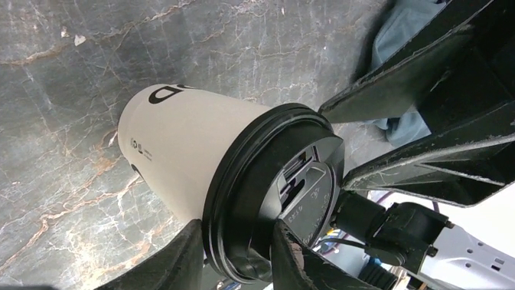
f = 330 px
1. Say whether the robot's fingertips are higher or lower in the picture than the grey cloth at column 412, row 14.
lower
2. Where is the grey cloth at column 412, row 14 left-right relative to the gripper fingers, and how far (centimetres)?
19.6 cm to the right
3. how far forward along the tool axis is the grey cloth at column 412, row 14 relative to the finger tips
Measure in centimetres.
29.8 cm
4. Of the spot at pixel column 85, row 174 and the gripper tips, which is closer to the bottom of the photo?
the gripper tips
